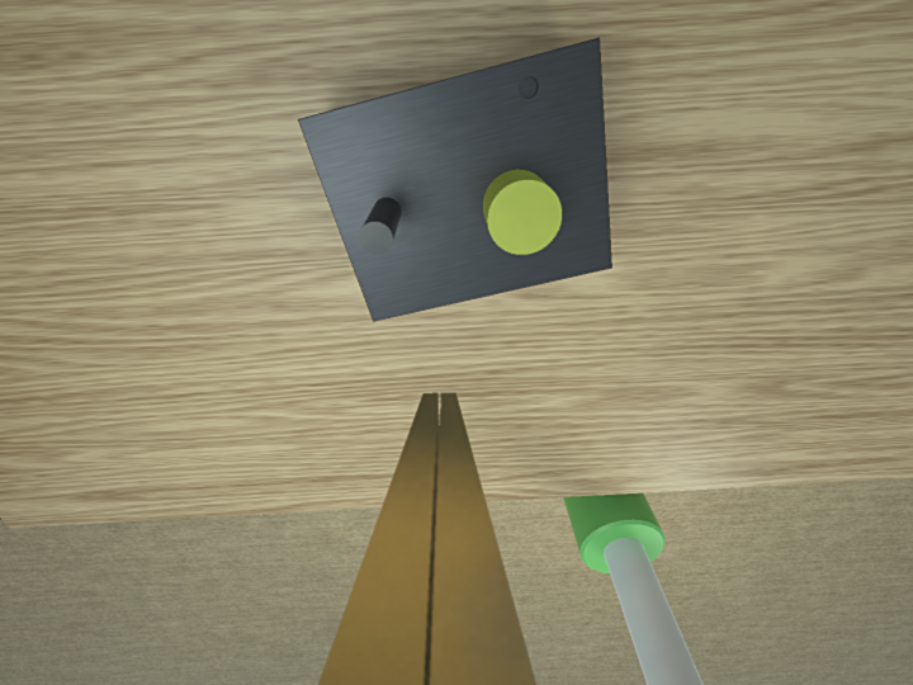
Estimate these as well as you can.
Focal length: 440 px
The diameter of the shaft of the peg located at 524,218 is 36 millimetres.
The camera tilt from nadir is 30°.
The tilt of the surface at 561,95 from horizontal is 0°.
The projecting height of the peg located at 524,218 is 28 millimetres.
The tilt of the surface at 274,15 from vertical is 90°.
